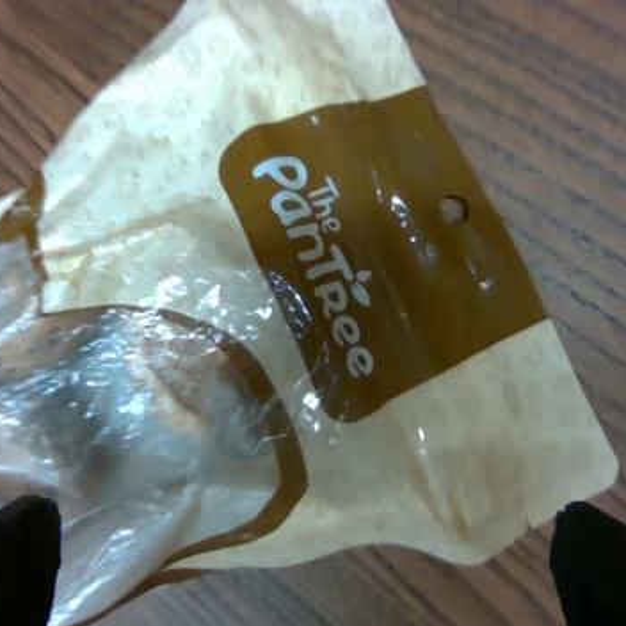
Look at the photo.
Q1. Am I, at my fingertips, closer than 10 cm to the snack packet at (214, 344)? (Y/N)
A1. Y

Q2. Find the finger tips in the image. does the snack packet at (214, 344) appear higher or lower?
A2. higher

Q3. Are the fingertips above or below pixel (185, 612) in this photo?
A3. above

